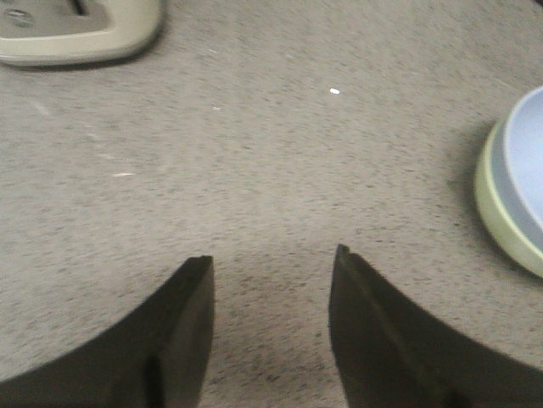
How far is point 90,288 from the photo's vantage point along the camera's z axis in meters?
0.276

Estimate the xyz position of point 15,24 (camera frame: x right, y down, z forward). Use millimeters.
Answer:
(-179, -112, 293)

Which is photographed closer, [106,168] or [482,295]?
[482,295]

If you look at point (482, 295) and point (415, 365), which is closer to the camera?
point (415, 365)

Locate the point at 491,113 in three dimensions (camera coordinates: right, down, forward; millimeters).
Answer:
(188, -61, 359)

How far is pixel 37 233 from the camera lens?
0.953 ft

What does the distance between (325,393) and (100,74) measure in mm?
298

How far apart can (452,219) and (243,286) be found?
0.163 m

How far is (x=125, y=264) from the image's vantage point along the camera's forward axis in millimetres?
284

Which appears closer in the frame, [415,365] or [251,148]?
[415,365]

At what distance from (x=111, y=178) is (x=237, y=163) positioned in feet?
0.311

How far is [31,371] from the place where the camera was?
64mm

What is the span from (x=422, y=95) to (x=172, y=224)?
0.780 feet

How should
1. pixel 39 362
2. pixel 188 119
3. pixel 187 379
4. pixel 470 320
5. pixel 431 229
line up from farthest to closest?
pixel 188 119, pixel 431 229, pixel 470 320, pixel 39 362, pixel 187 379

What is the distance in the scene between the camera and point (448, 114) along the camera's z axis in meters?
0.356

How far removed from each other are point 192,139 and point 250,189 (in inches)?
2.52

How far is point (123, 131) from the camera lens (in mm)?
330

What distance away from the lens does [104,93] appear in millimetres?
344

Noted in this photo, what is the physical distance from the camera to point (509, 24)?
0.407 metres

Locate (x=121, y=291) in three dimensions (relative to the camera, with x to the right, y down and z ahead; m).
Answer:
(-0.099, 0.070, 0.276)

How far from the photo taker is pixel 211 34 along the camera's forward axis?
0.380 m

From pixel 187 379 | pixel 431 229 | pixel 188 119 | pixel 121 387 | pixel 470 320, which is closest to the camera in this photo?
pixel 121 387

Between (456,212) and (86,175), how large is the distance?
0.279 m
